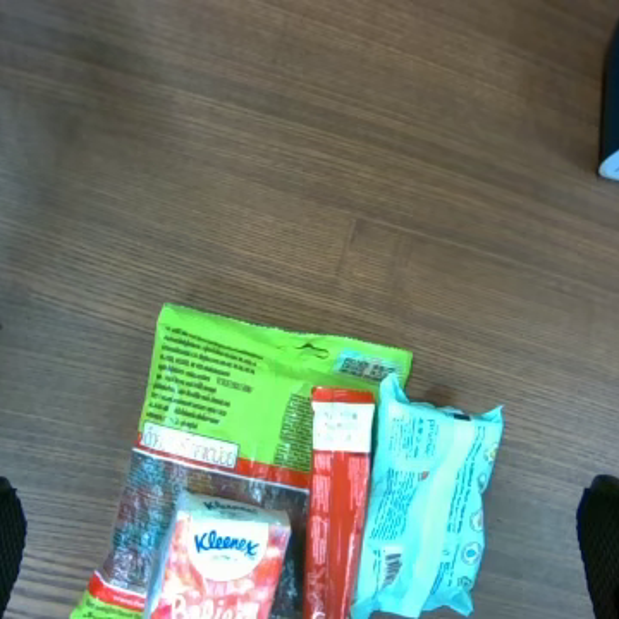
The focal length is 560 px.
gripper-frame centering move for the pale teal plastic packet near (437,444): right: 7.0 centimetres; down: 11.8 centimetres
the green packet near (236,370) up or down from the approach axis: down
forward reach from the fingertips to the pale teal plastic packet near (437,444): 15.9 centimetres
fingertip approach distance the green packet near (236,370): 17.2 centimetres
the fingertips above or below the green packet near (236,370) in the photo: below
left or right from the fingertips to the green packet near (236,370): left
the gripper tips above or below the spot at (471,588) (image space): above
